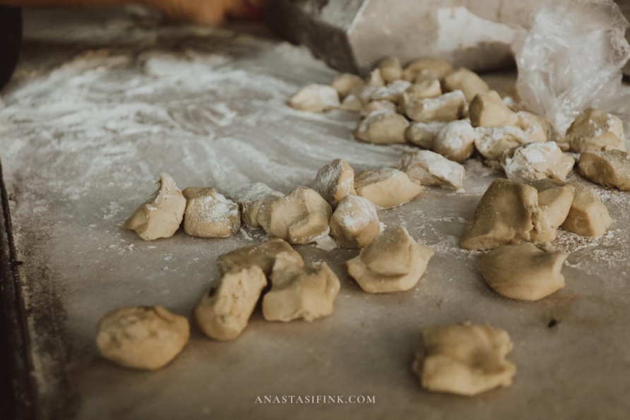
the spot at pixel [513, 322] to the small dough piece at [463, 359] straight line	73 millimetres.
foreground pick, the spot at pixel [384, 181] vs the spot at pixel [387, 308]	The spot at pixel [387, 308].
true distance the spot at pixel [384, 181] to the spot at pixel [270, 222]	115 millimetres.
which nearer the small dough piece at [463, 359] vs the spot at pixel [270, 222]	The small dough piece at [463, 359].
